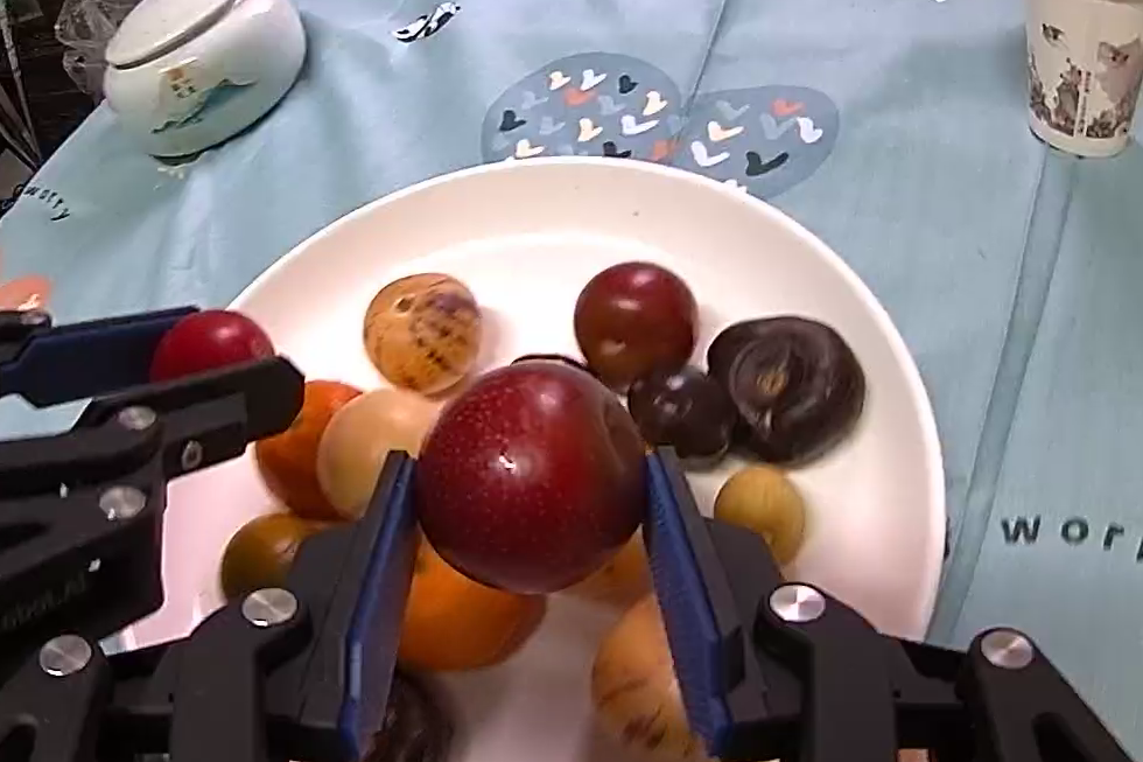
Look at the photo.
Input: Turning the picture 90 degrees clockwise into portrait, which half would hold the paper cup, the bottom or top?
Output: bottom
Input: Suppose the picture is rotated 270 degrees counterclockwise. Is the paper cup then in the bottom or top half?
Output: bottom
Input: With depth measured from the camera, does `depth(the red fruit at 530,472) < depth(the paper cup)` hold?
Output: yes
